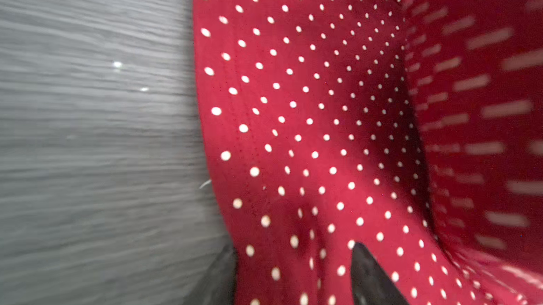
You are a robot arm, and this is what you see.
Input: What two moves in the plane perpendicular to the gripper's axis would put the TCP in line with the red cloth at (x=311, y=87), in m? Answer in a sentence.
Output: The alignment correction needed for the red cloth at (x=311, y=87) in the gripper frame is 0.013 m right and 0.046 m up.
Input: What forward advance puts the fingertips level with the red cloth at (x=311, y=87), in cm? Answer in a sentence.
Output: The approach depth from the fingertips to the red cloth at (x=311, y=87) is about 6.6 cm.
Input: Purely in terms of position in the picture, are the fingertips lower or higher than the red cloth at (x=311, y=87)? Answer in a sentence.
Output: The fingertips are lower in the picture.
